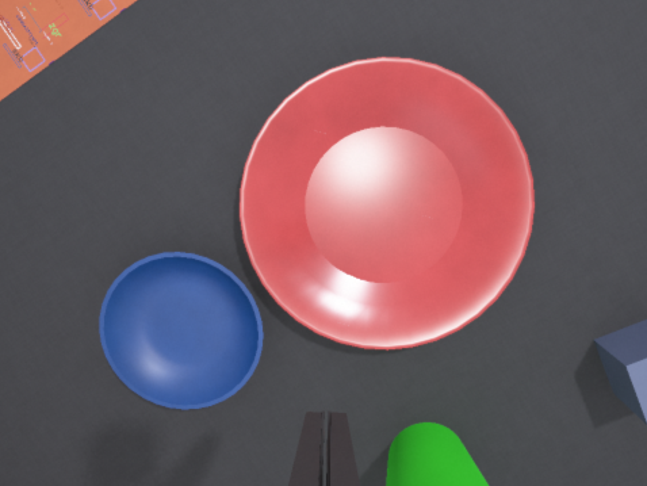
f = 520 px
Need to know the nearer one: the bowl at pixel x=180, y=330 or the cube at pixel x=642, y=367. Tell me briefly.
That would be the cube.
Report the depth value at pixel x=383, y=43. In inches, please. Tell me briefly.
I'd estimate 12.7 inches.
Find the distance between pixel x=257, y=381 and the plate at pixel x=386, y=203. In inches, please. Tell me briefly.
It comes to 6.0 inches.
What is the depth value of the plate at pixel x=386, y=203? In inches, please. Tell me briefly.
I'd say 13.3 inches.
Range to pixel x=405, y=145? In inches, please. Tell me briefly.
Maybe 13.0 inches.
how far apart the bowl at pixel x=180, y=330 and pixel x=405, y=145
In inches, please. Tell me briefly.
They're about 7.7 inches apart.
